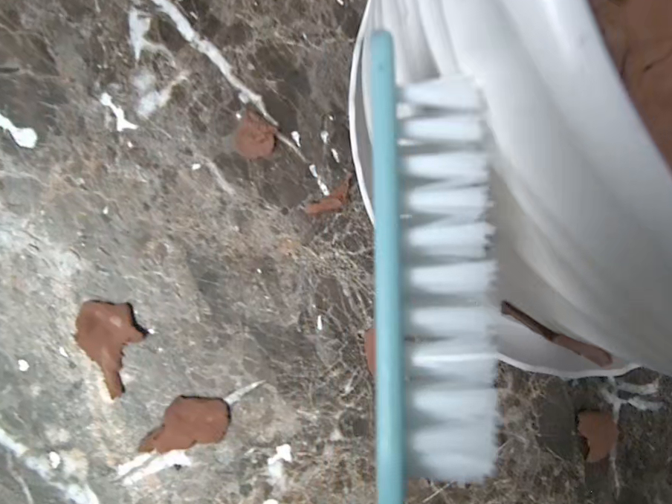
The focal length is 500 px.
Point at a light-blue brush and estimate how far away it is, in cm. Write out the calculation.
Pixel: (438, 308)
Edges: (376, 335), (493, 333)
Size in pixels = sqrt((493 - 376)^2 + (335 - 333)^2) = 117 px
Actual size: about 1.9 cm
Depth = focal length * actual size / size in pixels = 500 * 1.9 / 117 = 8.1 cm
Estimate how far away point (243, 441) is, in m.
0.226
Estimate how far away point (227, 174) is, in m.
0.226
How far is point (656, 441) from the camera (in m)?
0.256
